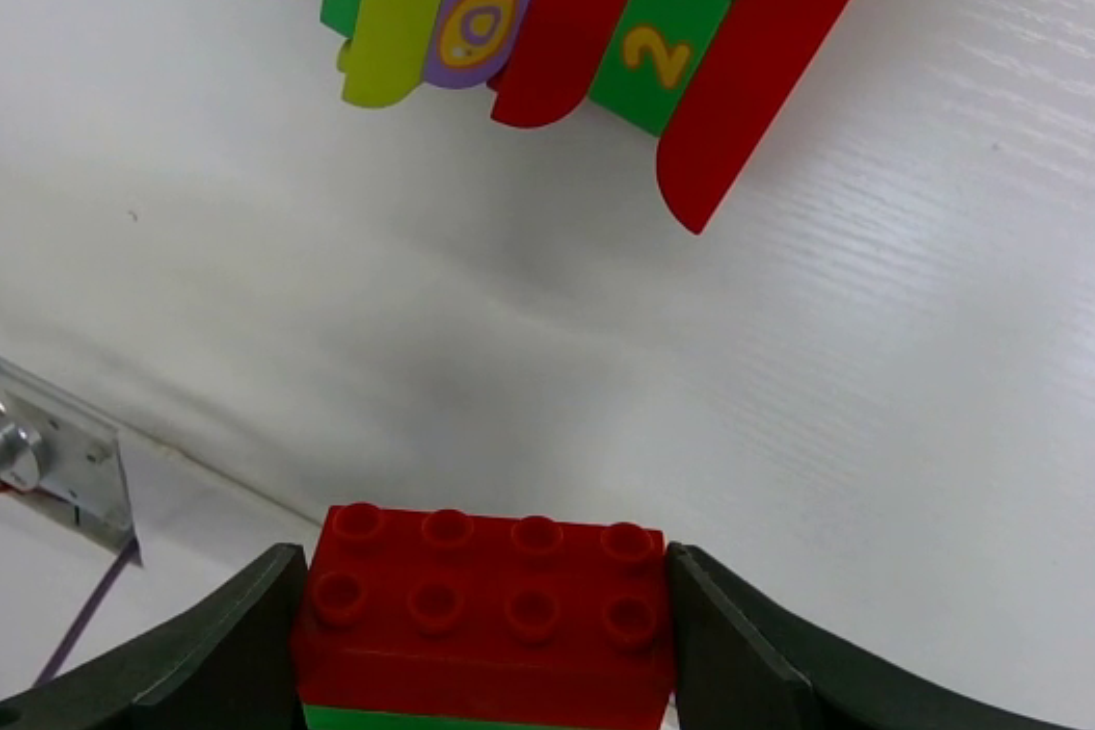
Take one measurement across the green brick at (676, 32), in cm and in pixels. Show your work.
Actual span ≈ 1.8 cm
Edges: (627, 3), (704, 49)
Span in pixels = √((704 - 627)² + (49 - 3)²) = 90 px
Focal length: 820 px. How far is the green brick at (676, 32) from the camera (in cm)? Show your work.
Distance from the camera = focal length × actual span / span in pixels = 820 × 1.8 / 90 = 16.4 cm
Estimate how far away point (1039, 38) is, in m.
0.167
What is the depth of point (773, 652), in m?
0.091
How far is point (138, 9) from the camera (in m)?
0.250
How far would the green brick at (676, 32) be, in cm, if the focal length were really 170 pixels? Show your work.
Distance from the camera = focal length × actual span / span in pixels = 170 × 1.8 / 90 = 3.4 cm
